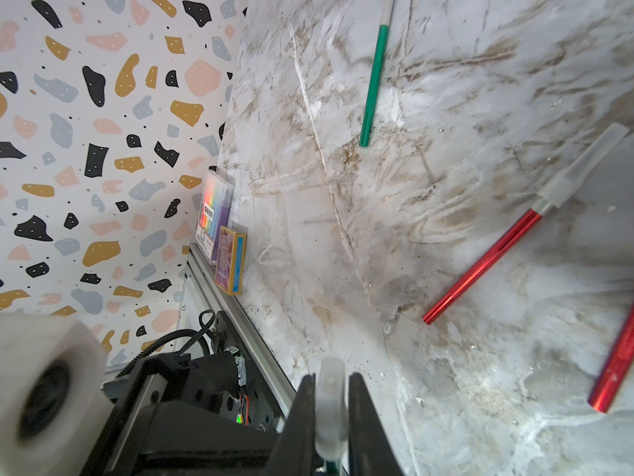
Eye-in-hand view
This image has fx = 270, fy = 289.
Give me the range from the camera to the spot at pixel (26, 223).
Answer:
454 mm
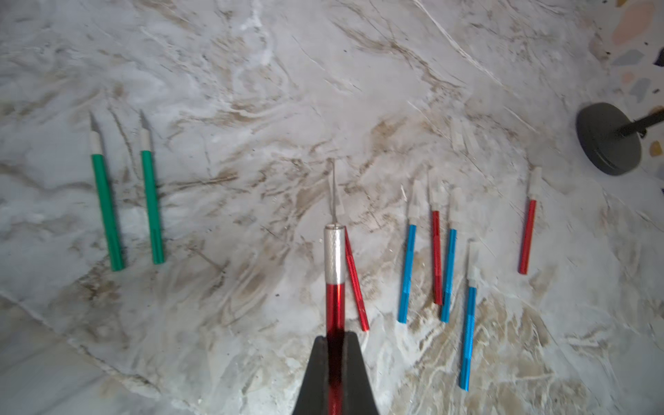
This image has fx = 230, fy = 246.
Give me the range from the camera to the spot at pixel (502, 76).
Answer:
353 mm
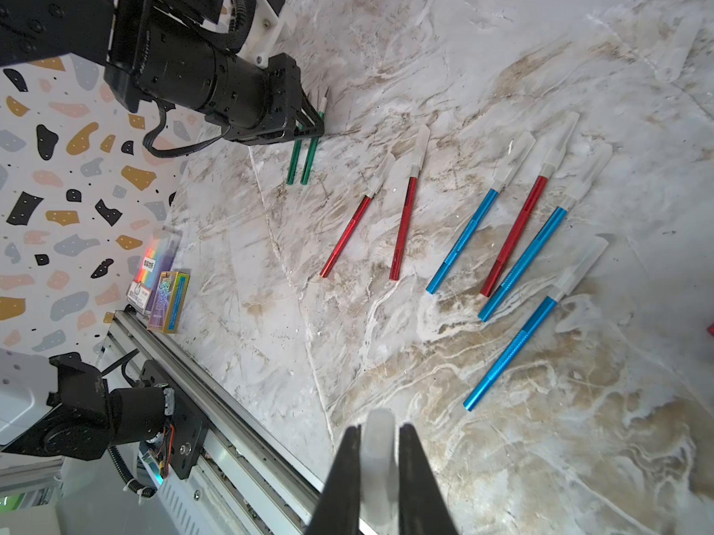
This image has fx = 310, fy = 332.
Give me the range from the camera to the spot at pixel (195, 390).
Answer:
439 mm
